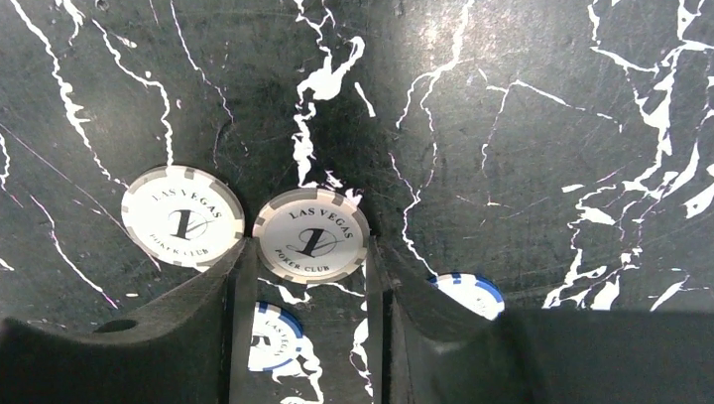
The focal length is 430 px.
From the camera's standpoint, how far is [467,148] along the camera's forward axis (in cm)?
13.2

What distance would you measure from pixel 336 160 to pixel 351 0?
1.80 inches

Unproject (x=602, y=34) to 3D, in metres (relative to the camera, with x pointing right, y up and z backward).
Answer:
(0.065, 0.044, -0.115)

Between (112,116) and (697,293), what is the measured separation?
0.218 m

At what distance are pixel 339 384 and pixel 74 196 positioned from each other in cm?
13.5

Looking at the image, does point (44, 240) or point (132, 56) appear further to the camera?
point (44, 240)

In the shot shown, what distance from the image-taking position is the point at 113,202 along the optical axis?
13.7 centimetres

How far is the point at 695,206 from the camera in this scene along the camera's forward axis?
14.9 cm

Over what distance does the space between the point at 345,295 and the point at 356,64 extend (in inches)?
3.46

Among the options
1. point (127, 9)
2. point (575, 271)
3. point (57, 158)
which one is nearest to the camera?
point (127, 9)

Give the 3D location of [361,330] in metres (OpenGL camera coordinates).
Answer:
(0.002, -0.052, -0.177)

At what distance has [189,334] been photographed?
0.228 ft

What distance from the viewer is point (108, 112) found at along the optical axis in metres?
0.120

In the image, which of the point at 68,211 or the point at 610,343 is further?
the point at 68,211

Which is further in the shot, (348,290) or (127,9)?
(348,290)

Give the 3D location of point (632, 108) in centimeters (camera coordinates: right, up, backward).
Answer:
(8.0, 2.7, -12.8)

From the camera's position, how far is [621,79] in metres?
0.122

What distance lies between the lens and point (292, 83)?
4.66 inches

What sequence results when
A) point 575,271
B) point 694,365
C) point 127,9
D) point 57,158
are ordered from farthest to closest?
point 575,271 → point 57,158 → point 127,9 → point 694,365

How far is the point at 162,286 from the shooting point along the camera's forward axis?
0.159 metres

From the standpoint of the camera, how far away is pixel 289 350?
178 millimetres

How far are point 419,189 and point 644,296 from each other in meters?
0.105
